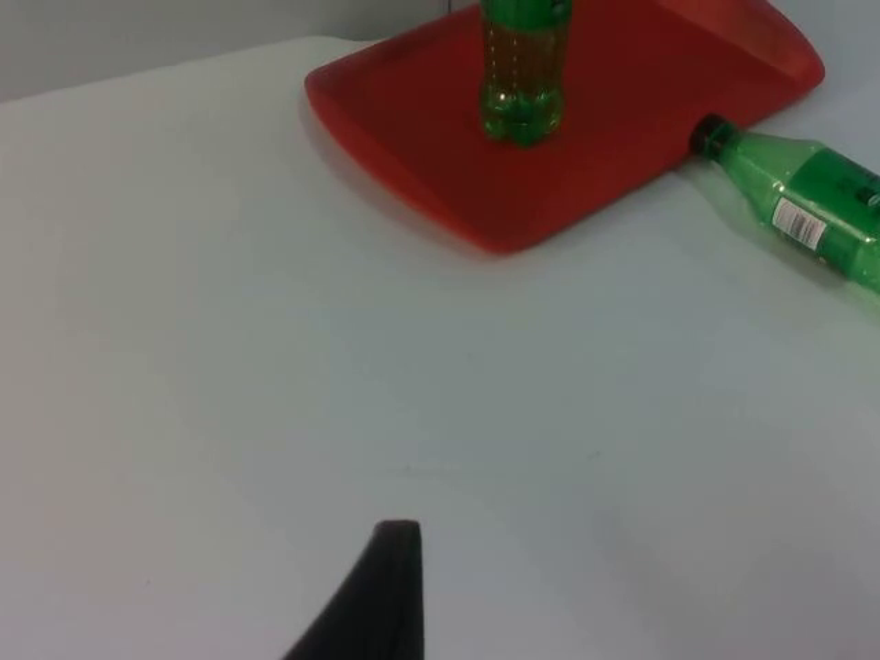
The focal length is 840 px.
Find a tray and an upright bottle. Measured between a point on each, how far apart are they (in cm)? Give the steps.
Tray: at (414, 112), depth ≈ 66.3 cm
Upright bottle: at (521, 83), depth ≈ 59.9 cm
Gap in the image plane ≈ 7.8 cm
Depth gap = 66.3 - 59.9 = 6.4 cm
Distance = √(gap in the image plane² + depth gap²) = √(7.8² + 6.4²) = 10.1 cm
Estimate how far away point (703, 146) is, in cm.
59.2
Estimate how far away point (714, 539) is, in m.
0.431
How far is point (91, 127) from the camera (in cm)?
66.0
